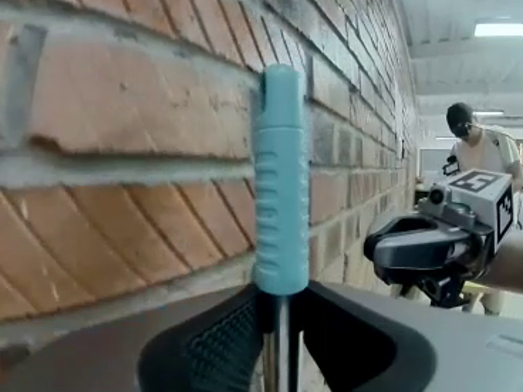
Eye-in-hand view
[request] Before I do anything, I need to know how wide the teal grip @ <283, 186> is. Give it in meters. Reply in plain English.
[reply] The teal grip @ <283, 186> measures 0.023 meters across.
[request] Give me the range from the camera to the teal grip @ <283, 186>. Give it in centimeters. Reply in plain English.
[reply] The teal grip @ <283, 186> appears at a camera distance of 9.3 centimeters.
